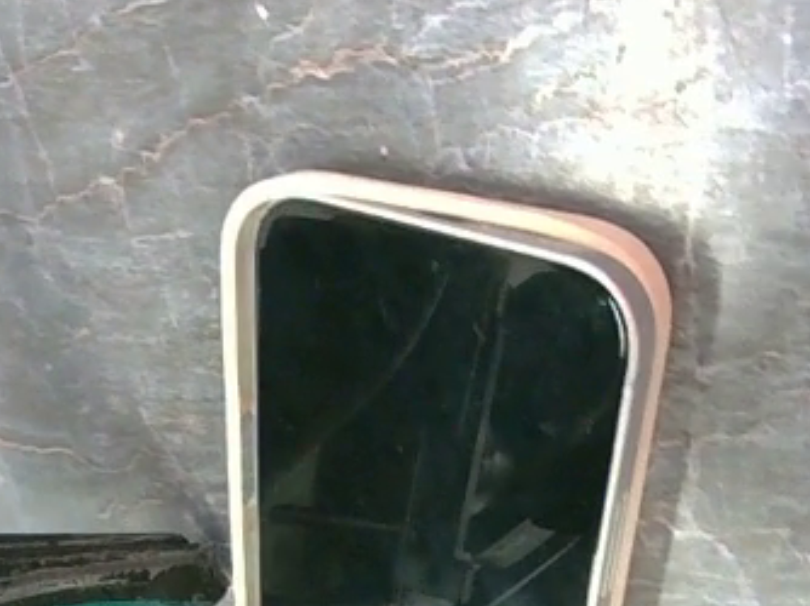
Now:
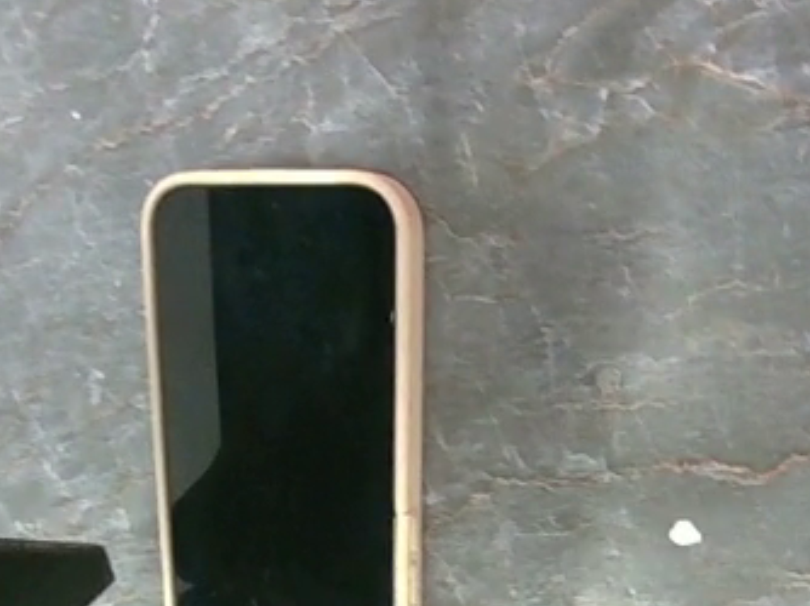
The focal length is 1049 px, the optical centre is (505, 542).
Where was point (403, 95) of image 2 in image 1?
out of view
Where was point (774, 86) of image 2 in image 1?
out of view
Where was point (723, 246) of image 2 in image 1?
out of view
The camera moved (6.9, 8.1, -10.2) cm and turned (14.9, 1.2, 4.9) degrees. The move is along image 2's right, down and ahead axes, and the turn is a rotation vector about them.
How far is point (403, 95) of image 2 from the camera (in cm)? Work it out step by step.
Same point in image 1: out of view, so can't triangulate
Estimated depth ~ 24.9 cm
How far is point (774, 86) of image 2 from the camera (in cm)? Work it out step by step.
Same point in image 1: out of view, so can't triangulate
Estimated depth ~ 22.0 cm
